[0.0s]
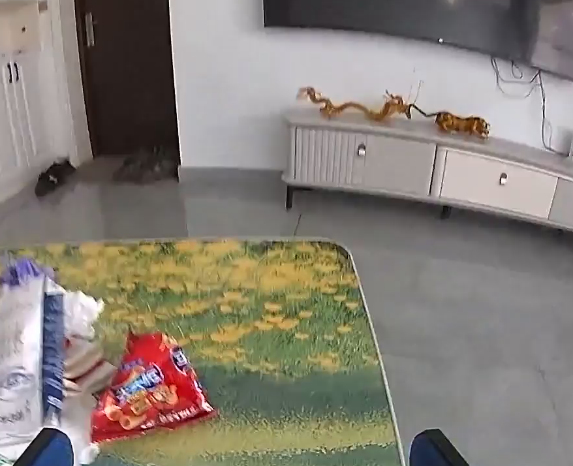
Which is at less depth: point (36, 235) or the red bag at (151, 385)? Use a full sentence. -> Checking point (36, 235) against the red bag at (151, 385), the one with less depth is the red bag at (151, 385).
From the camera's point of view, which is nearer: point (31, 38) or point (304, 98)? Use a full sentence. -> When point (31, 38) and point (304, 98) are compared by distance to the camera, the closer is point (304, 98).
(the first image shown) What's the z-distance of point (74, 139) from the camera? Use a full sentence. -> Relative to the camera, point (74, 139) sits at a depth of 2.58 meters.
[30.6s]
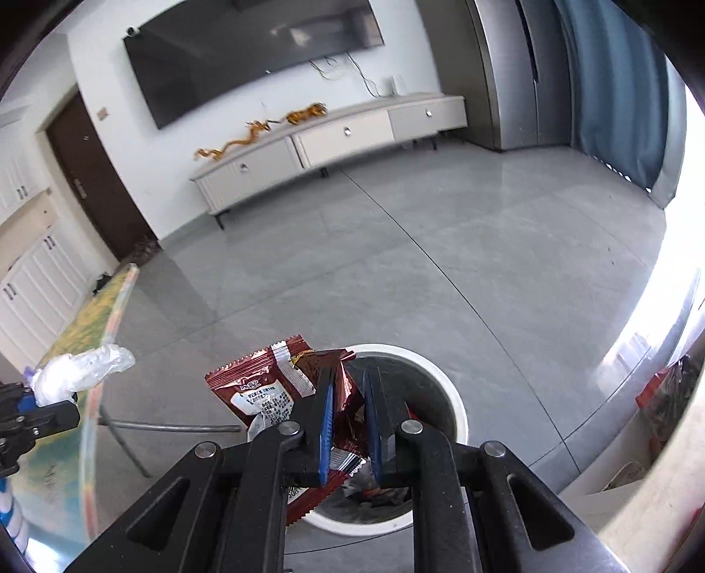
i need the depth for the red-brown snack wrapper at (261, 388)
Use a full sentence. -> The red-brown snack wrapper at (261, 388) is at a depth of 0.15 meters.
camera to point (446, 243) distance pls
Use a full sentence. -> Point (446, 243) is at a depth of 0.89 meters.
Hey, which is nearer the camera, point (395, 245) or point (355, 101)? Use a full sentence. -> From the camera's viewpoint, the closer of point (395, 245) and point (355, 101) is point (395, 245).
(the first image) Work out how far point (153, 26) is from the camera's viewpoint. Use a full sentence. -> Along the camera's viewing axis, point (153, 26) is 2.36 meters out.
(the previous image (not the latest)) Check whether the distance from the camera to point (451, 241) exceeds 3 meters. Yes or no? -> No.
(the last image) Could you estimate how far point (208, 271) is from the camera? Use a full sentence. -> The estimated depth of point (208, 271) from the camera is 1.22 meters.
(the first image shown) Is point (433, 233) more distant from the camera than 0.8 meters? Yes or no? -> Yes.
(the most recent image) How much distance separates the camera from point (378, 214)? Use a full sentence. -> The camera is separated from point (378, 214) by 1.14 meters.
